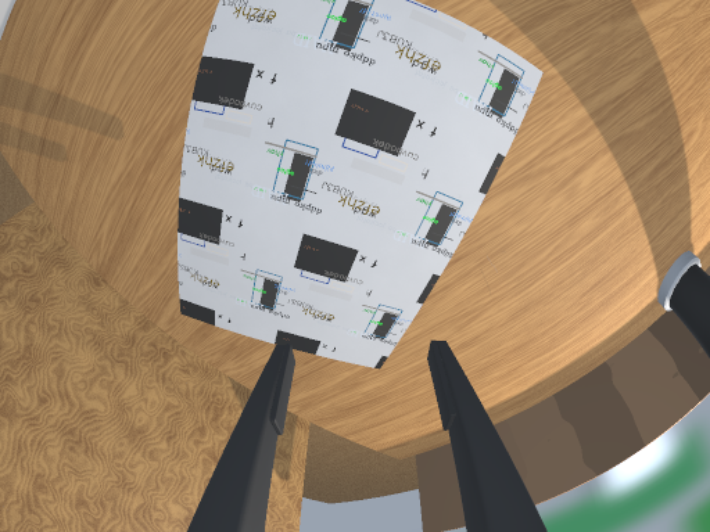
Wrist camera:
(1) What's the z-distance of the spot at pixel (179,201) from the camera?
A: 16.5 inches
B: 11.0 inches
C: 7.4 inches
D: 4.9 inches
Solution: C: 7.4 inches
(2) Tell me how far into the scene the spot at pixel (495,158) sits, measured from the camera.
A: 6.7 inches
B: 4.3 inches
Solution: A: 6.7 inches
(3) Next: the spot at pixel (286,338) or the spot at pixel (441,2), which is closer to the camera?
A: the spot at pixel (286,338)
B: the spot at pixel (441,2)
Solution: B: the spot at pixel (441,2)
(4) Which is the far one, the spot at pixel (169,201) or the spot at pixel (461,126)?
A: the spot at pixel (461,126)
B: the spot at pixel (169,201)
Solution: B: the spot at pixel (169,201)
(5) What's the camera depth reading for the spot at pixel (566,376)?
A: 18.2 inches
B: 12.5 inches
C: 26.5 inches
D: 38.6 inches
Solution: B: 12.5 inches
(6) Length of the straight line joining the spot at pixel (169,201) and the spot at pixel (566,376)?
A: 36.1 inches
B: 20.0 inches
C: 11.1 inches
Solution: B: 20.0 inches
